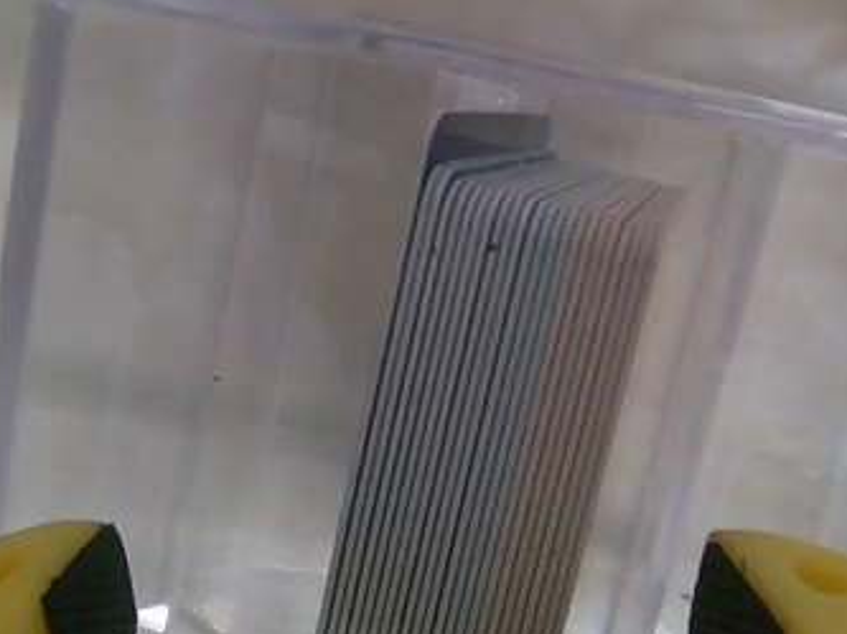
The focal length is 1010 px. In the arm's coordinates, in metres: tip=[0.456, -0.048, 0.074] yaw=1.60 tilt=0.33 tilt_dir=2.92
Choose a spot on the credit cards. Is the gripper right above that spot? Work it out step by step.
Credit cards: pixel (494, 459)
Spot straight below the gripper: (408, 575)
Offset right in the image ~ 0.007 m
Offset up in the image ~ 0.013 m
Image right, in the arm's axes = (cos(yaw), sin(yaw)) = (cos(1.60), sin(1.60)) = (-0.029, 1.000)
Image up, in the arm's axes = (-sin(yaw), cos(yaw)) = (-1.000, -0.029)
Move = offset right * image right + offset up * image up = 0.007 * (-0.029, 1.000) + 0.013 * (-1.000, -0.029) = (-0.013, 0.007) m
Goal = tip + move = (0.456, -0.048) + (-0.013, 0.007) = (0.443, -0.041) m
Distance to move = sqrt((-0.013)**2 + 0.007**2) = 0.015 m
Lined up (within 0.02 m)? 0.015 < 0.02, so yes
